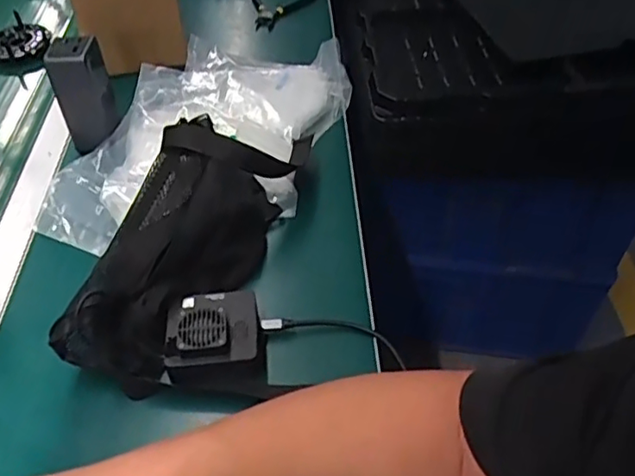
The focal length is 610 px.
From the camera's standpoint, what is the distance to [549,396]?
335 mm

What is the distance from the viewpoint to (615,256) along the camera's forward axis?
117.3 centimetres

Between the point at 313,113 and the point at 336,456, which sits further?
the point at 313,113

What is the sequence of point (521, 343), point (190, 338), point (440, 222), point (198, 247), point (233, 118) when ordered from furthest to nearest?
point (521, 343) > point (440, 222) > point (233, 118) > point (198, 247) > point (190, 338)

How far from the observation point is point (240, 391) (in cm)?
49.4

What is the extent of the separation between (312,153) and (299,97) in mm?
117

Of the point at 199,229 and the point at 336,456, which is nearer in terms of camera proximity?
the point at 336,456

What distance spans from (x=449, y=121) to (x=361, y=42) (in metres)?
0.16

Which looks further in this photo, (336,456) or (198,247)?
(198,247)

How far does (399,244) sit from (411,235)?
0.03m

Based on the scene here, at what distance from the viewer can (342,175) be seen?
2.157 ft

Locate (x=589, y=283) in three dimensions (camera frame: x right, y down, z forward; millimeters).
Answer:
(535, 89, 1229)

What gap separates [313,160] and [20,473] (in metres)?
0.40

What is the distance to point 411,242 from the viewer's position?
1.12 metres

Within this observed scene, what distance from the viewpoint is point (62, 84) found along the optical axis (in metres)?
0.64

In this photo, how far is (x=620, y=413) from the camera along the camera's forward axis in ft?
0.92

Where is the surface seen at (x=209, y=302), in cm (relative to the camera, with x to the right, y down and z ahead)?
(-9.4, 5.6, 52.7)

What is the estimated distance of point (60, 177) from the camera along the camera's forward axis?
0.66 meters

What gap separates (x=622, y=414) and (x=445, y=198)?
76.2 centimetres

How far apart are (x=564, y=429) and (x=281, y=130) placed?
1.551ft

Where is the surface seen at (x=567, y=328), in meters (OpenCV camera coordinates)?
(0.524, 0.189, 1.311)

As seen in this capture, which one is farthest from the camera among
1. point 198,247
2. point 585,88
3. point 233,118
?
point 585,88

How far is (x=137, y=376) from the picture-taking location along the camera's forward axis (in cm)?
48.8
